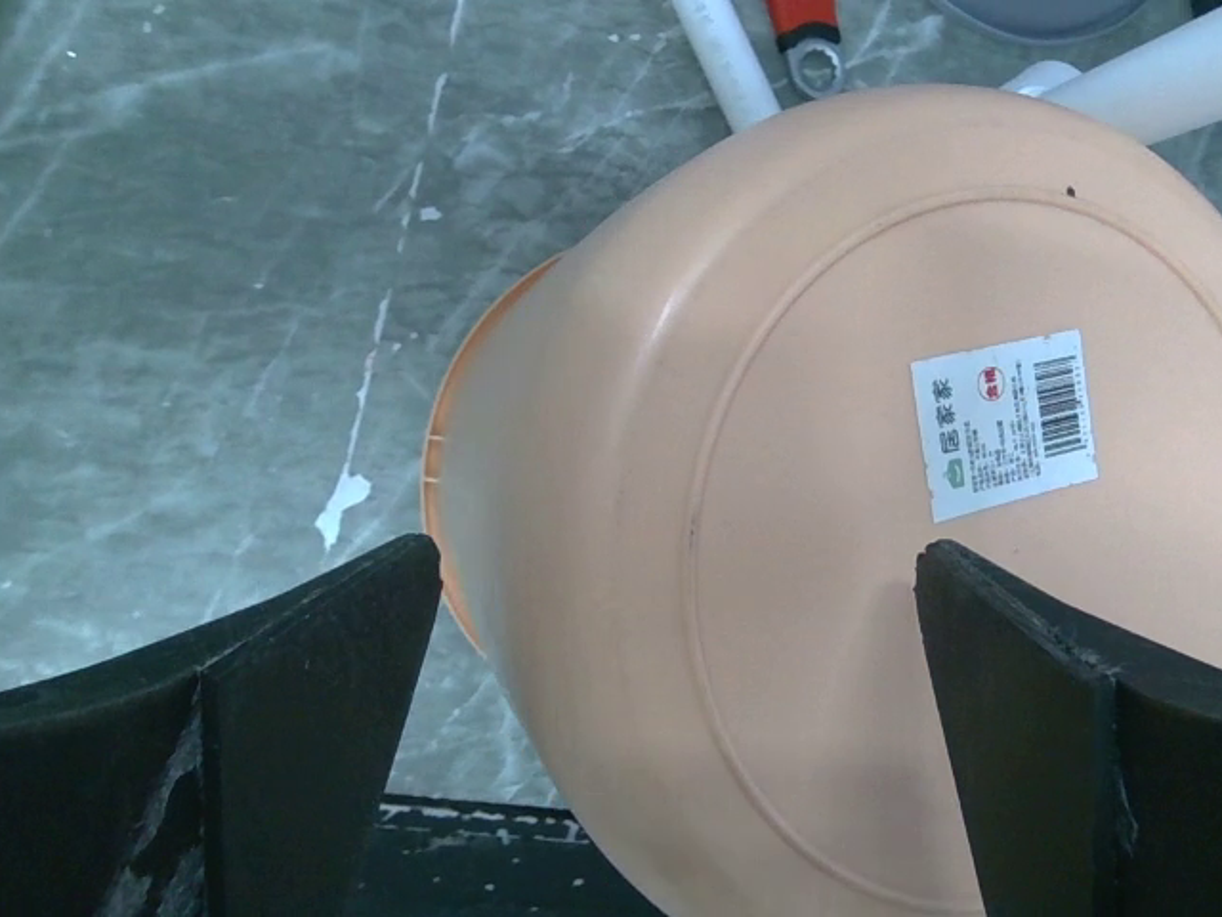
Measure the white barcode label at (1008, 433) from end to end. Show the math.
Actual size ≈ 3.1 cm
Opposite edges: (992, 346), (1020, 498)
Size in the image = √((1020 − 992)² + (498 − 346)²) = 155 px
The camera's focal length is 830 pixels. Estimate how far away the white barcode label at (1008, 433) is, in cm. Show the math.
Depth = focal length × actual size ÷ size in the image = 830 × 3.1 ÷ 155 = 16.6 cm
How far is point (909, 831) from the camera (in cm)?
15.0
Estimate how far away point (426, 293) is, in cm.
36.6
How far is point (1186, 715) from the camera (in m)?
0.068
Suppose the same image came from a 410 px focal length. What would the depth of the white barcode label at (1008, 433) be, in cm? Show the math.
Depth = focal length × actual size ÷ size in the image = 410 × 3.1 ÷ 155 = 8.2 cm
